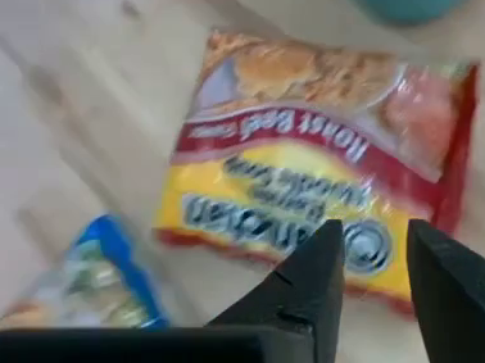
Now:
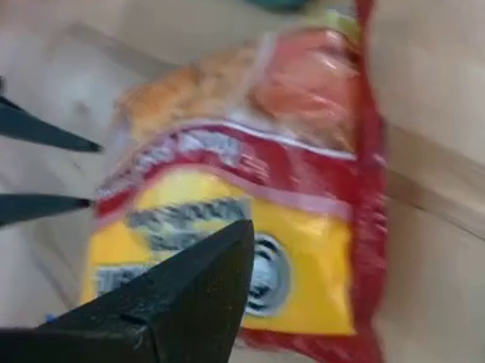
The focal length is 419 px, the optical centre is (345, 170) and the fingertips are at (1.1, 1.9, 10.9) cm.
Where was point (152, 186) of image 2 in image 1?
[263, 146]
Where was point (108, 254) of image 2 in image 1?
[197, 187]
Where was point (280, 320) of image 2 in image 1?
[378, 279]
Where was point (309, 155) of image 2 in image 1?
[417, 171]
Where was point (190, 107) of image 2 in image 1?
[313, 92]
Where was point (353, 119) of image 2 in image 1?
[447, 150]
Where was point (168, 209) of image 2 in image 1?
[282, 173]
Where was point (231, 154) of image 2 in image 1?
[354, 151]
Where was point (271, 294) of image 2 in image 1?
[377, 261]
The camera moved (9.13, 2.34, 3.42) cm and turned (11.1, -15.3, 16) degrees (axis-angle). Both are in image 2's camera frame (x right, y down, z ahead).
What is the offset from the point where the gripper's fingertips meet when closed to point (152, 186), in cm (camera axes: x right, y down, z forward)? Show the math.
Same point in image 1: (263, 146)
Lens distortion: small
With the camera's turn undone = (263, 146) rotated by (-11.1, 15.3, -16) degrees = (383, 235)
Disparity in x = 383 - 152 = 231 px
Pixels from centre = 383 - 345 = 38 px
Depth = (focal length × move right - pixels from centre × move ahead) / disparity = (419 × 9.13 - 38 × 3.42) / 231 = (3825.47 - 129.96) / 231 = 3695.51 / 231 = 16.0 cm
Right of the camera = (x - centre x) × depth / focal length = (152 - 345) × 16.0 / 419 = -7.4 cm
Down from the camera = (y - centre y) × depth / focal length = (186 - 170) × 16.0 / 419 = 0.6 cm
From the fingertips = (right, down, depth) - fingertips = (-7.4, 0.6, 16.0) - (1.1, 1.9, 10.9) = (-8.5, -1.3, 5.1) cm
Would closing now pinch that exact spot? no
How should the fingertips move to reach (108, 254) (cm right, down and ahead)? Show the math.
Same point in image 1: (197, 187)
Lens distortion: small
With the camera's turn undone = (197, 187) rotated by (-11.1, 15.3, -16) degrees = (332, 291)
Disparity in x = 332 - 108 = 224 px
Pixels from centre = 332 - 345 = -13 px
Depth = (focal length × move right - pixels from centre × move ahead) / disparity = (419 × 9.13 - (-13) × 3.42) / 224 = (3825.47 - (-44.46)) / 224 = 3869.93 / 224 = 17.3 cm
Right of the camera = (x - centre x) × depth / focal length = (108 - 345) × 17.3 / 419 = -9.8 cm
Down from the camera = (y - centre y) × depth / focal length = (254 - 170) × 17.3 / 419 = 3.5 cm
From the fingertips = (right, down, depth) - fingertips = (-9.8, 3.5, 17.3) - (1.1, 1.9, 10.9) = (-10.9, 1.6, 6.4) cm
Would closing now pinch that exact spot? no
